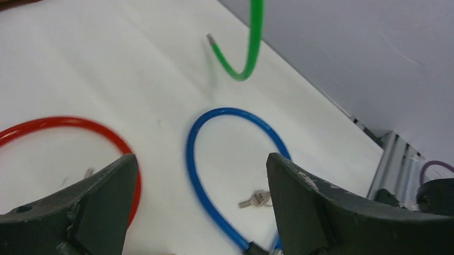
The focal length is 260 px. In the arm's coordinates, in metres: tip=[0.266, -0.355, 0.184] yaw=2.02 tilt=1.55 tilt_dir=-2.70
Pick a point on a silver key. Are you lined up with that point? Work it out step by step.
Silver key: at (258, 200)
Going straight down, the gripper lands at: (148, 237)
Offset right in the picture ~ 0.143 m
Offset up in the picture ~ 0.060 m
Picture right, in the arm's axes = (cos(yaw), sin(yaw)) = (cos(2.02), sin(2.02)) = (-0.434, 0.901)
Picture up, in the arm's axes = (-sin(yaw), cos(yaw)) = (-0.901, -0.434)
Move = offset right * picture right + offset up * picture up = 0.143 * (-0.434, 0.901) + 0.060 * (-0.901, -0.434) = (-0.116, 0.103) m
Goal = tip + move = (0.266, -0.355) + (-0.116, 0.103) = (0.150, -0.252) m
Distance to move = sqrt((-0.116)**2 + 0.103**2) = 0.155 m
Lined up (within 0.02 m)? 0.155 >= 0.02, so no
